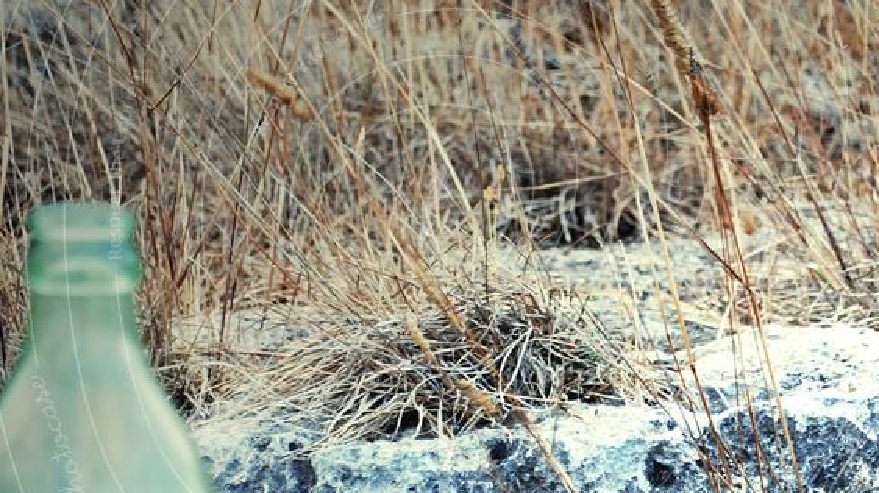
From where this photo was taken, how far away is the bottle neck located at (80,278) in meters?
I'd say 0.479 m.

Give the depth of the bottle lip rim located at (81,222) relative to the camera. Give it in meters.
Close to 0.499 m.

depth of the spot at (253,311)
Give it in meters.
That's 0.540 m.

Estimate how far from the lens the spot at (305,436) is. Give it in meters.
About 0.524 m from the camera.

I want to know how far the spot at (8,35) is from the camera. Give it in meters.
Maybe 0.549 m.

